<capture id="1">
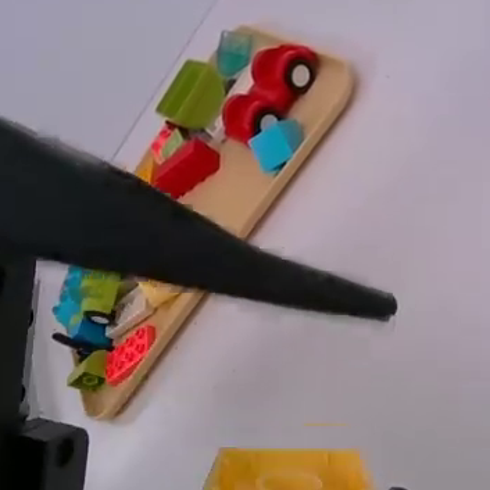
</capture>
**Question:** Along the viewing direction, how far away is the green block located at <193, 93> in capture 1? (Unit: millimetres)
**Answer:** 514 millimeters

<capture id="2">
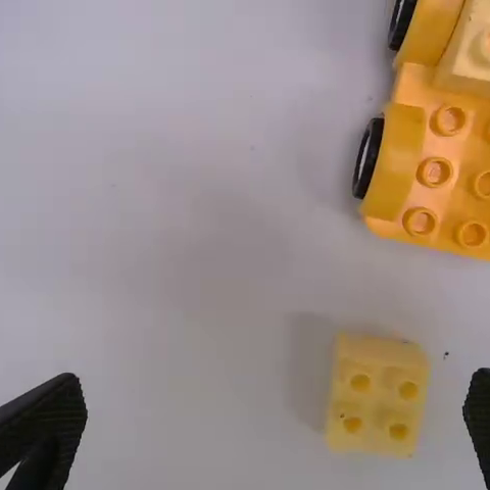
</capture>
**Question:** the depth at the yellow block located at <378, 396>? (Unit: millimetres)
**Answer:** 138 millimeters

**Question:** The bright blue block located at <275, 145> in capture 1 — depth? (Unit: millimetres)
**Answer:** 426 millimeters

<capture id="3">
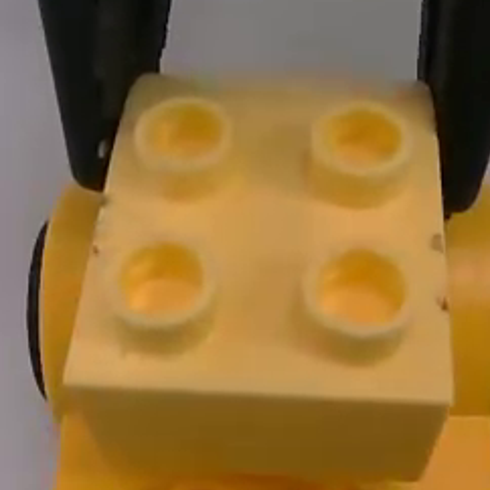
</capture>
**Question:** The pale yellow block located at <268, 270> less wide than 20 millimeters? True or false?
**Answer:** false

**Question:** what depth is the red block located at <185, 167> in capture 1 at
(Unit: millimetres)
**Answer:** 518 millimeters

